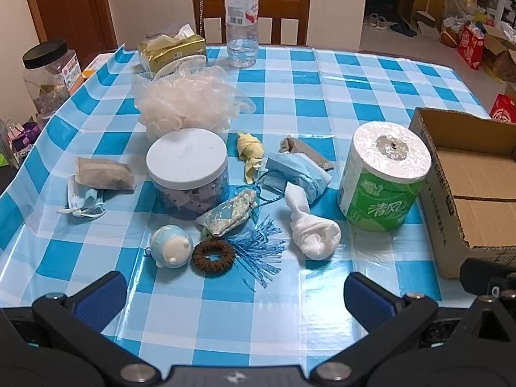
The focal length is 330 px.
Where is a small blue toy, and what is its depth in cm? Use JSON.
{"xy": [171, 246], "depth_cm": 33.7}
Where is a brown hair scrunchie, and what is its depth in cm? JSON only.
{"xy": [214, 252], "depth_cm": 37.2}
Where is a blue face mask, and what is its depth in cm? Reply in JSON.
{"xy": [298, 173], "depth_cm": 41.0}
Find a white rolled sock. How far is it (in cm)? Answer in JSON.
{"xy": [311, 229], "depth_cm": 35.7}
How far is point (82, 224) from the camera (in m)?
0.408
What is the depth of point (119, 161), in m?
0.487
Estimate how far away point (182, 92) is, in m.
0.409
